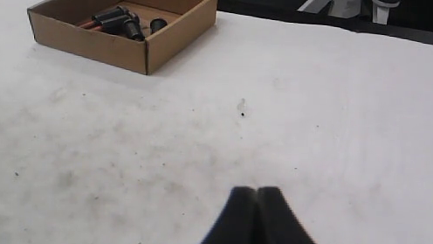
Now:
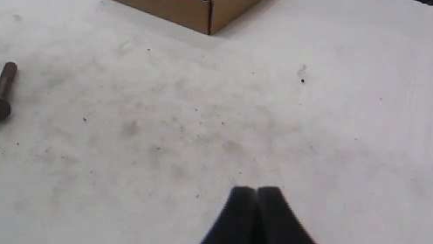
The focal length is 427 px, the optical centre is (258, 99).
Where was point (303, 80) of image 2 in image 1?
[243, 114]
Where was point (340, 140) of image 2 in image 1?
[281, 170]
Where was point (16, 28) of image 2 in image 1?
out of view
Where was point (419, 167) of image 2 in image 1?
[356, 190]
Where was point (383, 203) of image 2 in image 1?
[324, 229]
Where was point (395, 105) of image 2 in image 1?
[331, 131]
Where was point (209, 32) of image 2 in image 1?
[147, 72]
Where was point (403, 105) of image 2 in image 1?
[339, 130]
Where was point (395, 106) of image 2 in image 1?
[331, 132]
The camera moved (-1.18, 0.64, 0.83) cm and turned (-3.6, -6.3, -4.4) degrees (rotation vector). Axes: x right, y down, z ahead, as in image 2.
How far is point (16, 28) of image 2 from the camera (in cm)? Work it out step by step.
In image 1: out of view, so can't triangulate
Estimated depth ≈ 43.0 cm
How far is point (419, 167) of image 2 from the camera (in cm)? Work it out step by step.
In image 1: (356, 190)
Lens distortion: small
Corrected for the turn = (356, 190) rotated by (3.6, 6.3, 4.4) degrees = (399, 174)
Parallax in x = 399 - 419 = -20 px
Pixels from centre = 399 - 258 = 141 px
Depth = (focal length × move right - pixels from centre × move ahead) / parallax = (427 × (-1.18) - 141 × 0.83) / (-20) = (-503.86 - 117.03) / (-20) = -620.89 / (-20) = 31.0 cm
